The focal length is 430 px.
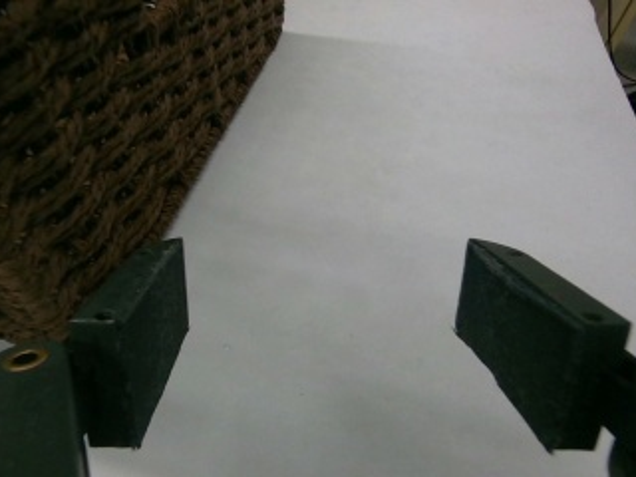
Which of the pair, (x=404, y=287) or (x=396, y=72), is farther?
(x=396, y=72)

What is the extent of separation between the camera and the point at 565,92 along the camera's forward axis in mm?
269

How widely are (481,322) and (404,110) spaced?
180mm

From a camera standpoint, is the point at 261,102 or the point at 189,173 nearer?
the point at 189,173

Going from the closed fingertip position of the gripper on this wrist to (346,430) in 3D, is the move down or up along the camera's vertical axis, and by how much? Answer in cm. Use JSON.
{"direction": "down", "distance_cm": 5.4}

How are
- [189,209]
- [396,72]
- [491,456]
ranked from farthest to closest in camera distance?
[396,72] → [189,209] → [491,456]

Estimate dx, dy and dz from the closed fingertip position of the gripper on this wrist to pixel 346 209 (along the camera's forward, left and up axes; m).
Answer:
(0.085, -0.012, 0.020)

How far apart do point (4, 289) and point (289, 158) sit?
0.460 ft

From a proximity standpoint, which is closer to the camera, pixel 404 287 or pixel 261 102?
pixel 404 287

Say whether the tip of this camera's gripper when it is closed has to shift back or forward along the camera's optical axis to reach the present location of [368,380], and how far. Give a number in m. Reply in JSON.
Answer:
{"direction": "forward", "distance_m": 0.034}

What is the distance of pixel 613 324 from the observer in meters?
0.067

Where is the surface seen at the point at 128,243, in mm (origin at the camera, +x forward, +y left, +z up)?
(151, 69, -2)

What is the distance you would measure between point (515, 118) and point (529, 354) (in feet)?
0.669

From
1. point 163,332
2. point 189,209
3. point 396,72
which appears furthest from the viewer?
point 396,72

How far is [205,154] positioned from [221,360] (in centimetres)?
10.3

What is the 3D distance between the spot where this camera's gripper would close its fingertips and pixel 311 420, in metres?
0.057

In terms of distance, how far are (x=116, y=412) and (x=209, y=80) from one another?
0.164m

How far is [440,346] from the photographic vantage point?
15.6 cm

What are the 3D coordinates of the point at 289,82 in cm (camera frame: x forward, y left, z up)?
(26.6, 1.8, 9.6)

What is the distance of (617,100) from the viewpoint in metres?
0.265

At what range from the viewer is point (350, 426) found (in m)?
0.137

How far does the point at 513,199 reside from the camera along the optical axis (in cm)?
20.7

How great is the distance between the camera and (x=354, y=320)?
0.161m

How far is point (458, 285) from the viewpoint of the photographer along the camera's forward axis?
0.570ft

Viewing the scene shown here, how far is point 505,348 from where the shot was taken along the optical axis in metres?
0.087

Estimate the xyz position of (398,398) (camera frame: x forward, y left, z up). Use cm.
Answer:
(14.4, -2.6, -5.2)

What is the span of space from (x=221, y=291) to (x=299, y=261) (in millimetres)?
34
